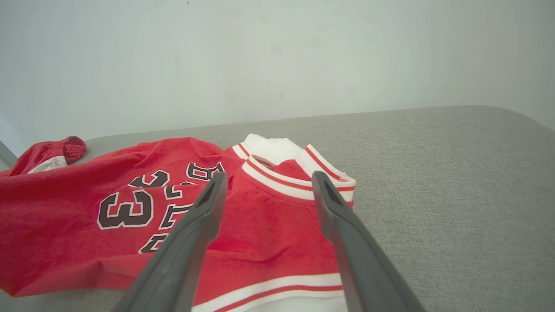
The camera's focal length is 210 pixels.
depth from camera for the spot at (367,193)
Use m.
About 0.223 metres.
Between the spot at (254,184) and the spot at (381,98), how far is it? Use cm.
About 45.7 centimetres.
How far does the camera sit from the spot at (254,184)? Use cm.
About 18.3 centimetres.
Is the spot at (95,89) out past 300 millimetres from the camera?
Yes.
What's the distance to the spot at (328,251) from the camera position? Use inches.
About 6.8 inches.
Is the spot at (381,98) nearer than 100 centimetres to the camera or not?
Yes.
